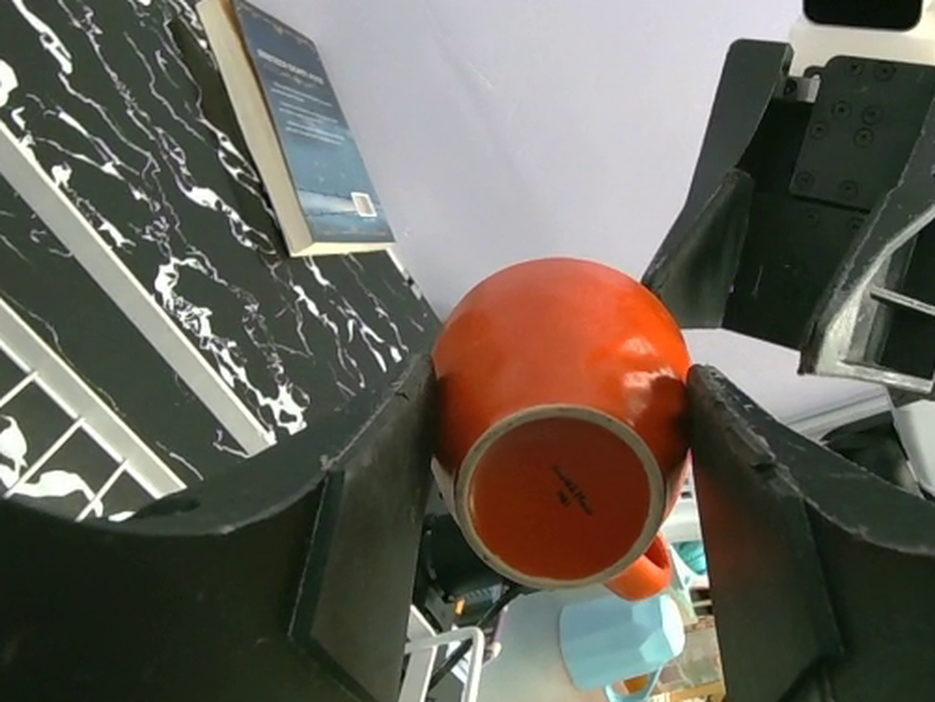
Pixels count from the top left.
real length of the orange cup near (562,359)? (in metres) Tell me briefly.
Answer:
I make the orange cup near (562,359) about 0.067 m.
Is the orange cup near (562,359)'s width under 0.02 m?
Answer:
No
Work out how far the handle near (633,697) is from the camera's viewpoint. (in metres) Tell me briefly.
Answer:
Depth: 0.799 m.
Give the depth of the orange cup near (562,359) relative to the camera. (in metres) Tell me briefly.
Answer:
Looks like 0.134 m.
